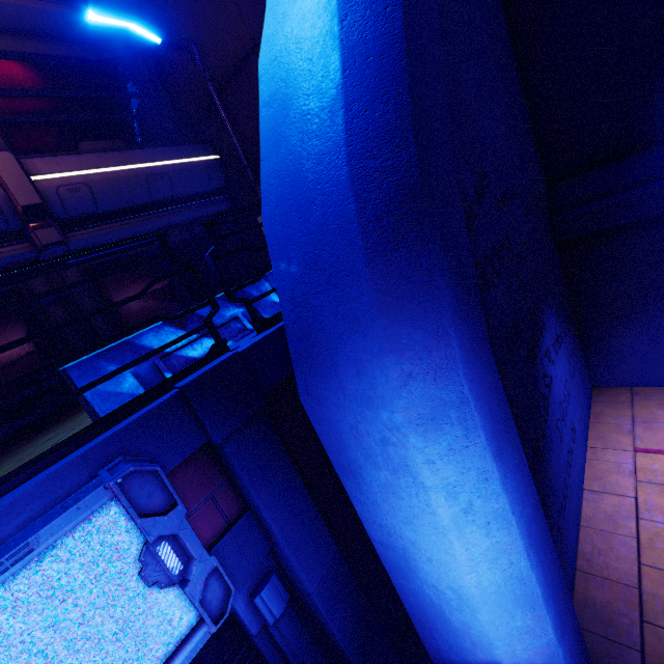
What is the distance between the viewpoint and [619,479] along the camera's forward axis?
17.5ft

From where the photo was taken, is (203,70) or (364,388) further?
(203,70)

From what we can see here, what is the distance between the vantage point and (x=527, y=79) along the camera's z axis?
607 centimetres

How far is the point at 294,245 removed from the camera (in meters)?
2.42

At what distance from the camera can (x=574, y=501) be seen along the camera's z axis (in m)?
4.91

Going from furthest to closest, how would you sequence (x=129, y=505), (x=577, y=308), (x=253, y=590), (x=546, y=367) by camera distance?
1. (x=577, y=308)
2. (x=546, y=367)
3. (x=253, y=590)
4. (x=129, y=505)

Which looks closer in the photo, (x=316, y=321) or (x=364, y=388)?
(x=364, y=388)

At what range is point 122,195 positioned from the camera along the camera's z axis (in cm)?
747

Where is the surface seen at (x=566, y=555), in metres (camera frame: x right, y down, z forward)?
(3.03, 2.89, 4.29)

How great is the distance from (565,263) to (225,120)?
309 inches

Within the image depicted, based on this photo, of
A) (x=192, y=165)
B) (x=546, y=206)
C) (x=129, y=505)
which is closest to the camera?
(x=129, y=505)

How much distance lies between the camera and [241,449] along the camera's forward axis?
3.01 m

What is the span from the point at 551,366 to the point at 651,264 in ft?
10.2

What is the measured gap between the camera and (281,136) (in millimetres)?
2492

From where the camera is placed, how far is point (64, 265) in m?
2.42

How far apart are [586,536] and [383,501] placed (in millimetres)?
4225

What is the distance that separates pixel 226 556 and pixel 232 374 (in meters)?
1.66

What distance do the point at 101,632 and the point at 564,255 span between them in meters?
8.29

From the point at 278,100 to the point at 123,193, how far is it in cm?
665

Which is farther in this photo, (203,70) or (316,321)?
(203,70)

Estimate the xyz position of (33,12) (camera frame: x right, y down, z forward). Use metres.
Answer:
(-6.33, -6.78, 7.05)

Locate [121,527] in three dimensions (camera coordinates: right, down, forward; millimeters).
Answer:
(-1334, 1241, 2107)

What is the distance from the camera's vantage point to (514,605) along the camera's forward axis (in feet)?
8.24
